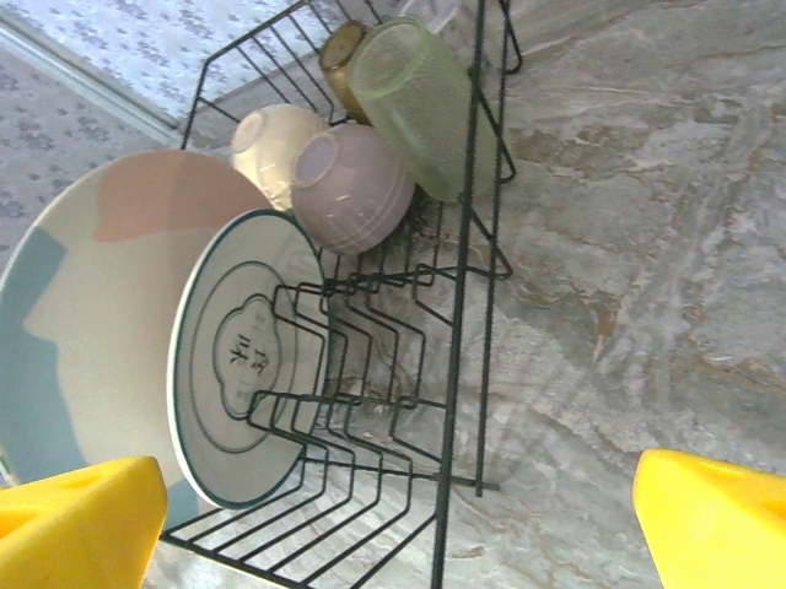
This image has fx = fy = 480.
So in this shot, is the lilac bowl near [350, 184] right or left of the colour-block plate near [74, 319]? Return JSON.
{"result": "right"}
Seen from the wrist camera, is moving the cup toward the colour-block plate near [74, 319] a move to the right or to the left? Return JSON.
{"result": "left"}
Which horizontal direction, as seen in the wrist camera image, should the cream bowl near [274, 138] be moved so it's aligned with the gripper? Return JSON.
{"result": "right"}
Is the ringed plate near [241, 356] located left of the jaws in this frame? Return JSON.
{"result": true}
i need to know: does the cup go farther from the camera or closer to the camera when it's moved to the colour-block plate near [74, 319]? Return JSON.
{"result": "closer"}
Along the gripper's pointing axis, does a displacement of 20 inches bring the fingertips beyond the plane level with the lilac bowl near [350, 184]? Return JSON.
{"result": true}
